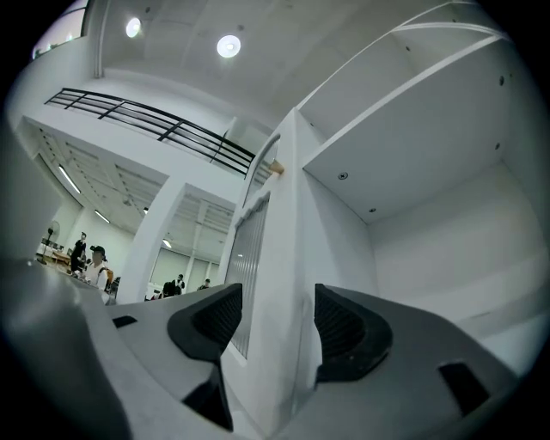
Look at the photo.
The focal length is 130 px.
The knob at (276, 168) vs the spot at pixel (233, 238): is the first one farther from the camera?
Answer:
no
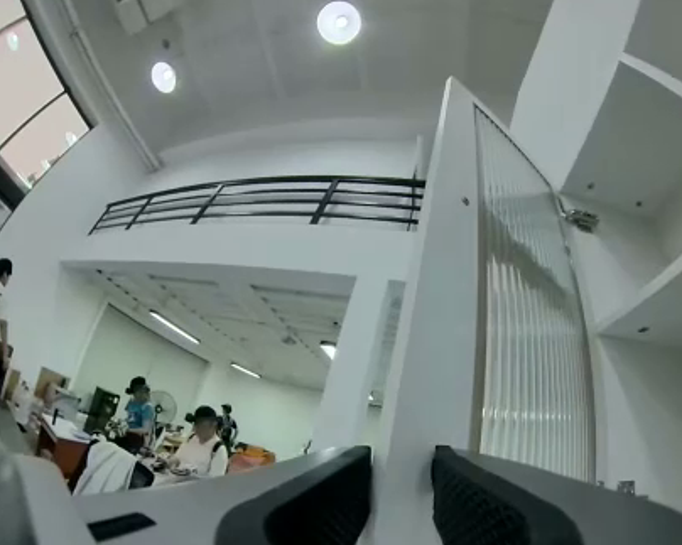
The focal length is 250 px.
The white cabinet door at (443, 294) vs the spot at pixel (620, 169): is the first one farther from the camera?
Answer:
no
